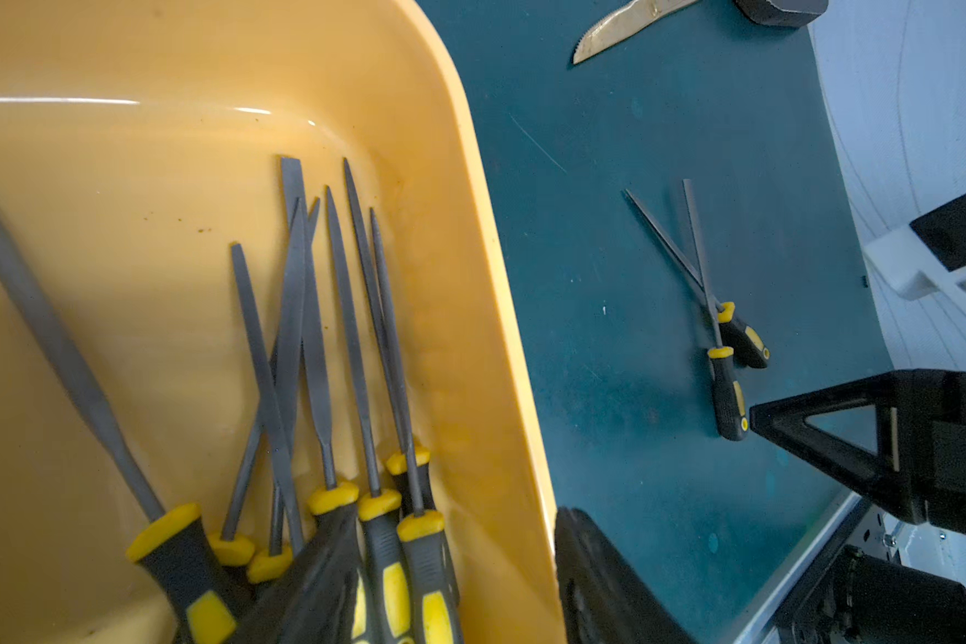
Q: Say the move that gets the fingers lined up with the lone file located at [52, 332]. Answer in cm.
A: left: 11.8 centimeters; up: 3.8 centimeters
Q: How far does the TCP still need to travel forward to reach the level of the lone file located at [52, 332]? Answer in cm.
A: 3.1 centimeters
